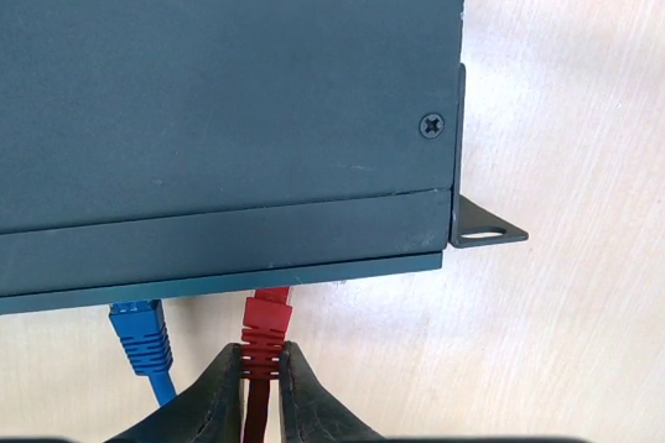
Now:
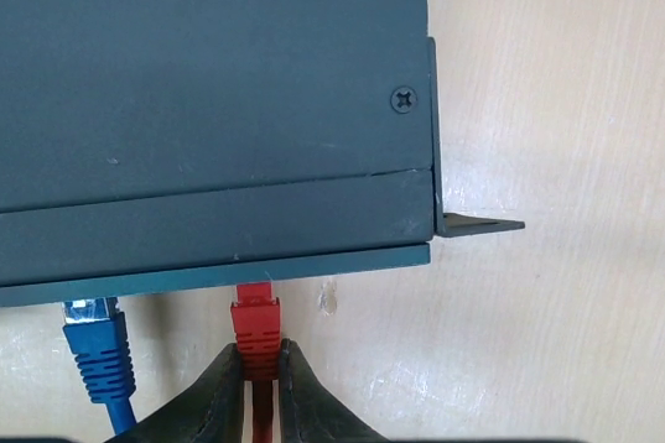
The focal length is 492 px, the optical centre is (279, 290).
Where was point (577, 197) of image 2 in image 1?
[576, 180]
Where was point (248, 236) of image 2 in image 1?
[281, 248]
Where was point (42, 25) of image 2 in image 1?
[84, 51]
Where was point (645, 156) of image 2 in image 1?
[644, 142]
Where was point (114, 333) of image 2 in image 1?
[155, 320]
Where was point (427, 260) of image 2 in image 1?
[439, 266]
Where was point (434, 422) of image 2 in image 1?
[426, 373]
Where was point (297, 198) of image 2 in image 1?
[328, 215]
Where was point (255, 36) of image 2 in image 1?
[295, 63]
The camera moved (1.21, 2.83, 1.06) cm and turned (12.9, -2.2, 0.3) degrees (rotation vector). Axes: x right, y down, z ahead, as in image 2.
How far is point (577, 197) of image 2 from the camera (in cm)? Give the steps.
Same point in image 1: (576, 180)
Lens distortion: small
Without the rotation = (576, 180) rotated by (-12.9, 2.2, -0.3) degrees = (594, 290)
Parallax in y = 290 − 197 = 93 px
Pixels from centre = 290 − 290 = 0 px
Depth = (focal length × move down − pixels from centre × move ahead) ÷ parallax = (492 × 2.83 − 0 × 1.06) ÷ 93 = (1392.36 − 0) ÷ 93 = 1392.36 ÷ 93 = 15.0 cm
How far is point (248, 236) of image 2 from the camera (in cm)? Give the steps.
Same point in image 1: (281, 248)
Lens distortion: small
Without the rotation = (281, 248) rotated by (-12.9, 2.2, -0.3) degrees = (300, 359)
Parallax in y = 359 − 236 = 123 px
Pixels from centre = 359 − 290 = 69 px
Depth = (focal length × move down − pixels from centre × move ahead) ÷ parallax = (492 × 2.83 − 69 × 1.06) ÷ 123 = (1392.36 − 73.14) ÷ 123 = 1319.22 ÷ 123 = 10.7 cm
